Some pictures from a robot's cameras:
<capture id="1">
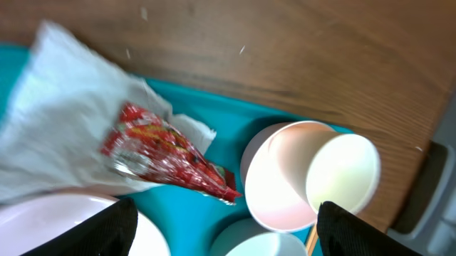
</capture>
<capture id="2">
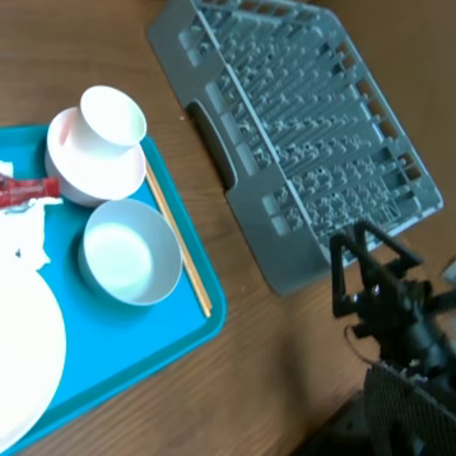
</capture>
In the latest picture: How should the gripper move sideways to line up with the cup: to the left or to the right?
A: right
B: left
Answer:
B
